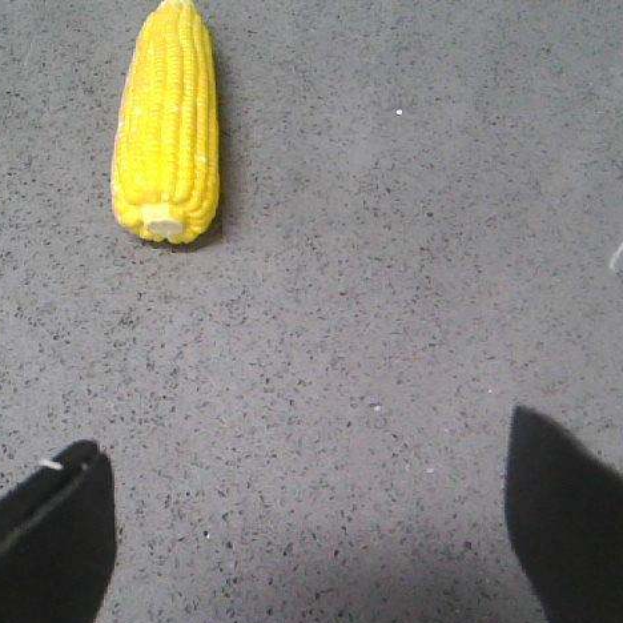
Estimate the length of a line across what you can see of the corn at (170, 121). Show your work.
Actual span ≈ 4.9 cm
Opposite edges: (119, 121), (217, 121)
Span in pixels = 217 - 119 = 98 px
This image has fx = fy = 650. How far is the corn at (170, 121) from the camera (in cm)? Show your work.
Distance = focal length · actual span / span in pixels = 650 · 4.9 / 98 = 32.5 cm
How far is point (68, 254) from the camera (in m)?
0.33
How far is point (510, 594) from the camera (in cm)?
25.3
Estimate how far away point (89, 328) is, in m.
0.30
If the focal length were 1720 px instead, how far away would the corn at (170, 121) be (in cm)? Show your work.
Distance = focal length · actual span / span in pixels = 1720 · 4.9 / 98 = 86.0 cm
